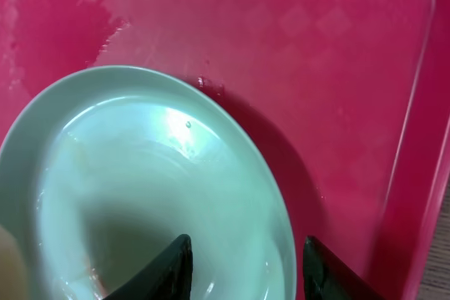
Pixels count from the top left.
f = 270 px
For it to be horizontally centred in the picture, the plate at x=131, y=167 would have to travel to the right.
Carrying the plate at x=131, y=167 to the red tray at x=339, y=75 means a horizontal move to the right in the frame.
The red tray at x=339, y=75 is the target; the vertical direction the plate at x=131, y=167 needs to travel in the image is up.
